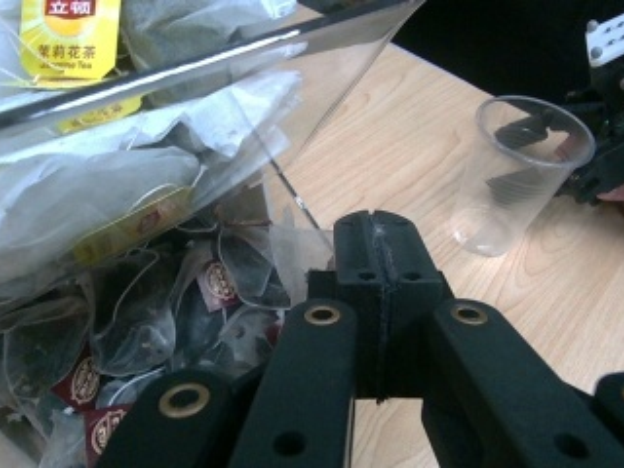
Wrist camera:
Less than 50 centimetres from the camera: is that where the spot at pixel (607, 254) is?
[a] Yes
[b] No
[a] Yes

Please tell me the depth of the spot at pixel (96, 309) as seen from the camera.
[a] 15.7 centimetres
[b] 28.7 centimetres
[a] 15.7 centimetres

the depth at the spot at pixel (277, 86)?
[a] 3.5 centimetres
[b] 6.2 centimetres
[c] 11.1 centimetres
[c] 11.1 centimetres

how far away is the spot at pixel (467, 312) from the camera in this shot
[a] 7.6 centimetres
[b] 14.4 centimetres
[a] 7.6 centimetres

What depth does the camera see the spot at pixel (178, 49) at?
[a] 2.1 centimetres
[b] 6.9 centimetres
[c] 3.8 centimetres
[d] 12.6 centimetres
[d] 12.6 centimetres

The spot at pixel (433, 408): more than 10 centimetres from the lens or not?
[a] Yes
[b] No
[b] No

